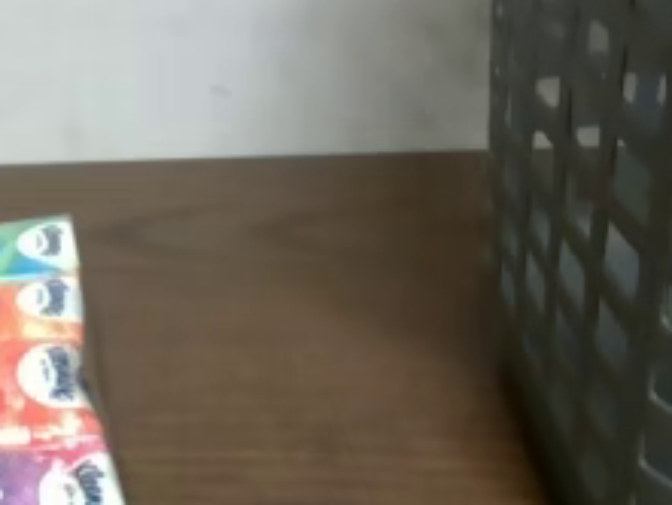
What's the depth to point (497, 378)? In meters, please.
0.428
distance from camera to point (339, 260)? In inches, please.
20.2
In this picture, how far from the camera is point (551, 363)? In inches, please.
13.6
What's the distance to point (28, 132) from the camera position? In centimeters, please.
59.7
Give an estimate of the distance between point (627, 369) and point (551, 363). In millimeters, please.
74
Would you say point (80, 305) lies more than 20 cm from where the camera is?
yes
